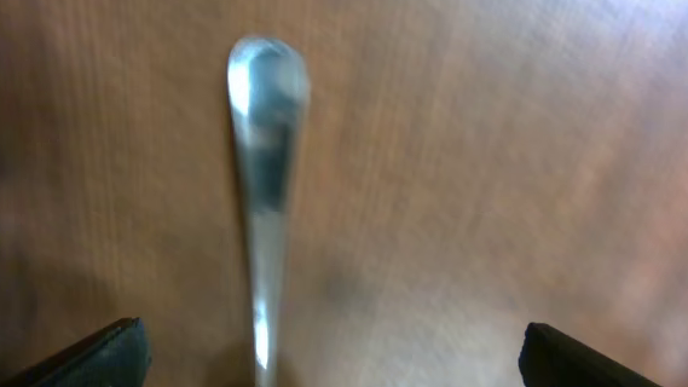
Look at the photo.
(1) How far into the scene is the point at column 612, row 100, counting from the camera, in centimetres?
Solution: Its depth is about 12.6cm.
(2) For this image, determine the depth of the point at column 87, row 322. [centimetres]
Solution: The depth is 14.0cm.
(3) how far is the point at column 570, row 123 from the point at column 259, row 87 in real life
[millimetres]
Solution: About 98mm, straight-line.
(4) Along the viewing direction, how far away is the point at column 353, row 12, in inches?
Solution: 4.2in or so.
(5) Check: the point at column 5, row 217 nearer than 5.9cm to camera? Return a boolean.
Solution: False
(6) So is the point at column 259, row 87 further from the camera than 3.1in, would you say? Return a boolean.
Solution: True
